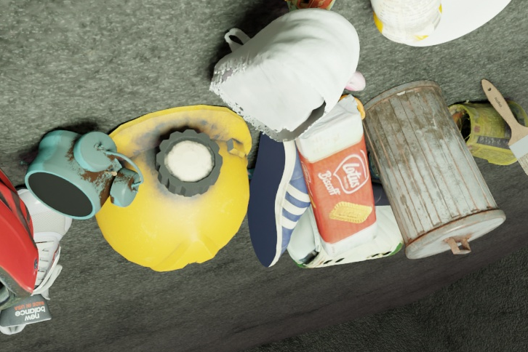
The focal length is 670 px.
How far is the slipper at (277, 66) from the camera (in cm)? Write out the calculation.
Edge pixels: (211, 79), (363, 79)
Real size across the view ≈ 13.1 cm
Apparent size = 363 − 211 = 152 px
Distance from the camera = focal length × real size / apparent size = 670 × 13.1 / 152 = 57.7 cm
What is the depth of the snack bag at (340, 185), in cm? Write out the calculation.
Edge pixels: (326, 113), (359, 244)
Real size across the view ≈ 16.3 cm
Apparent size = √((359 − 326)² + (244 − 113)²) = 135 px
Distance from the camera = focal length × real size / apparent size = 670 × 16.3 / 135 = 80.9 cm
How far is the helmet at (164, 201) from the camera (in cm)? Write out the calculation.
Edge pixels: (173, 107), (173, 270)
Real size across the view ≈ 18.8 cm
Apparent size = 270 − 107 = 163 px
Distance from the camera = focal length × real size / apparent size = 670 × 18.8 / 163 = 77.3 cm
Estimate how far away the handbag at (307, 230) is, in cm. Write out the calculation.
Edge pixels: (288, 254), (393, 215)
Real size across the view ≈ 17.8 cm
Apparent size = √((393 − 288)² + (254 − 215)²) = 112 px
Distance from the camera = focal length × real size / apparent size = 670 × 17.8 / 112 = 106.5 cm
